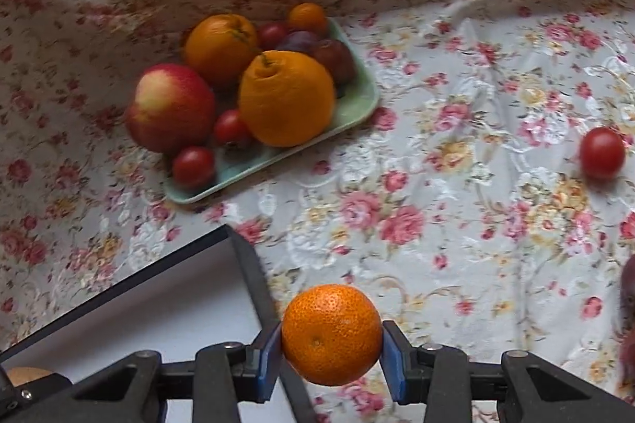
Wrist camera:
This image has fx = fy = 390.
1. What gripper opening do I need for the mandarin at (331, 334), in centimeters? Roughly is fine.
3
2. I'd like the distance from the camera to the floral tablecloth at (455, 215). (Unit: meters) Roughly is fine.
0.23
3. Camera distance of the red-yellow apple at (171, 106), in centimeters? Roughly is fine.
25
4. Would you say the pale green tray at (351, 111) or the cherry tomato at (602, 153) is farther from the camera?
pale green tray
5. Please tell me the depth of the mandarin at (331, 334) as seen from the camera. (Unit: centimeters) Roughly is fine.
12
